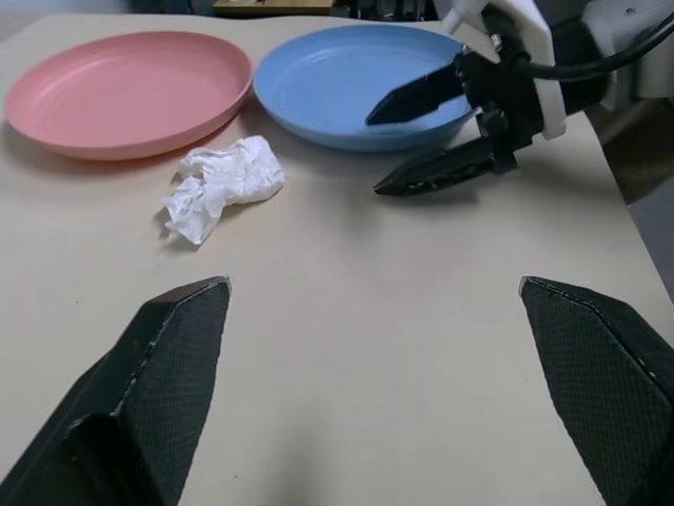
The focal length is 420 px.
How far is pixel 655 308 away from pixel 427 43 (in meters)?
0.293

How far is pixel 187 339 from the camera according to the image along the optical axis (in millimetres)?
76

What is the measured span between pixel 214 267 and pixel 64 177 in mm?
152

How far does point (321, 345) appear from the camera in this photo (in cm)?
20.3

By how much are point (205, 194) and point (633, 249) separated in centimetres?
25.4

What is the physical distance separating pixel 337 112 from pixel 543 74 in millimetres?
165

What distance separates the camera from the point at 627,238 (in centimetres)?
24.3

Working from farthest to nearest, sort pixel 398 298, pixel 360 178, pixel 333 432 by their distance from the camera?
pixel 360 178 → pixel 398 298 → pixel 333 432

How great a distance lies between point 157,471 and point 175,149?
285 millimetres

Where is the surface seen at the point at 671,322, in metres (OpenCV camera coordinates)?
(0.168, 0.034, 0.205)

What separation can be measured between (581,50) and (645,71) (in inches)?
1.56

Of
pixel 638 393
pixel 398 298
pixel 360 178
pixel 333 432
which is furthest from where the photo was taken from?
pixel 360 178

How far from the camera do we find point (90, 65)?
383 mm

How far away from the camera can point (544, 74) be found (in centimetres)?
19.4

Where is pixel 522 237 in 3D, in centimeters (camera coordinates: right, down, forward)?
(11.1, -0.9, 24.4)

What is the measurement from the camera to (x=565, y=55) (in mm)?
217

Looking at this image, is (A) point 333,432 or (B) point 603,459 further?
(A) point 333,432

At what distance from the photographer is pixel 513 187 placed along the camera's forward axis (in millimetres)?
274

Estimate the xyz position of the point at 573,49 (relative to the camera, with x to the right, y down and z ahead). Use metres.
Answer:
(0.125, -0.108, 0.216)

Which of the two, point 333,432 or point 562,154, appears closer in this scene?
point 333,432

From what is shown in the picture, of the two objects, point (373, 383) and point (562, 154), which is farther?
point (562, 154)

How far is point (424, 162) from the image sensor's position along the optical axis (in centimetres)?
25.6

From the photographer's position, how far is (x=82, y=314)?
8.65 inches
